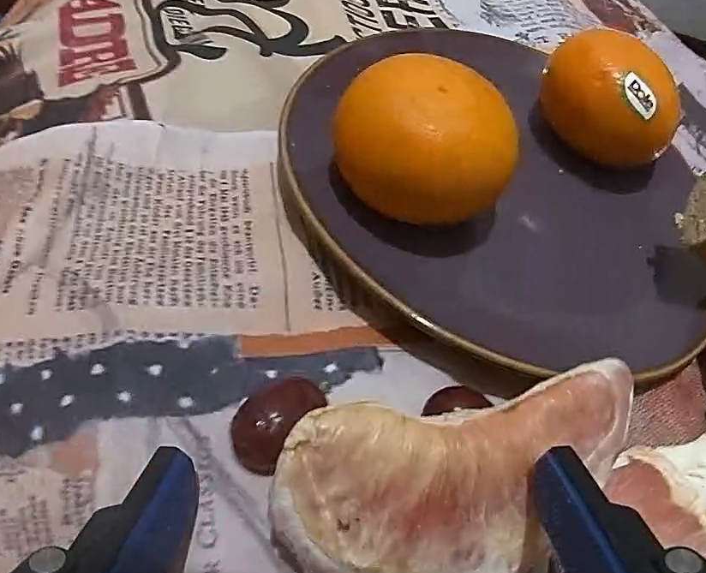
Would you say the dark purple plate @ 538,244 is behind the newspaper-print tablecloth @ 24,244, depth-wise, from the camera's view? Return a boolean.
True
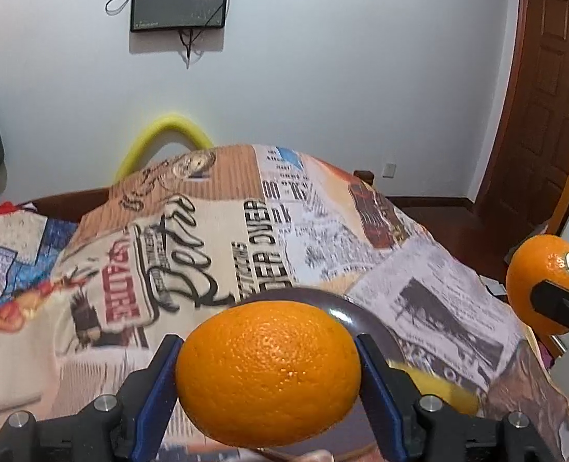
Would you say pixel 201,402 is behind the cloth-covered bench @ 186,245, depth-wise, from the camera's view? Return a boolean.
False
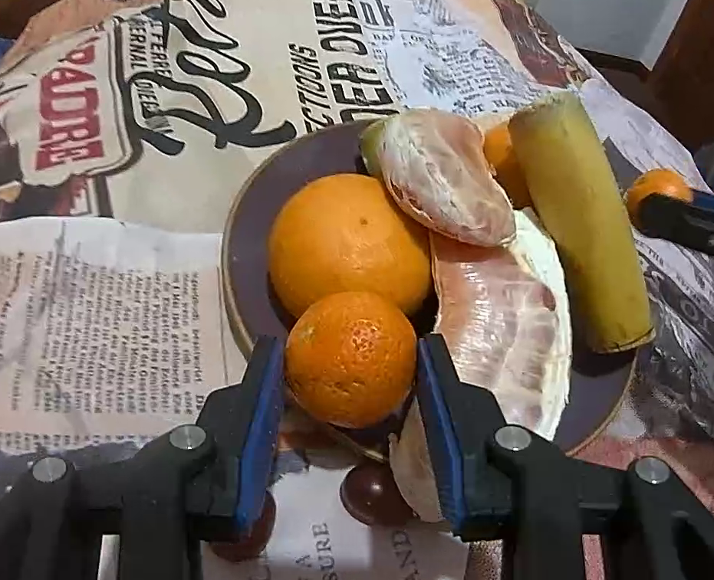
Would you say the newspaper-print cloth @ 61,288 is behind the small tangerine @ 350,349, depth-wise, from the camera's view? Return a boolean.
True
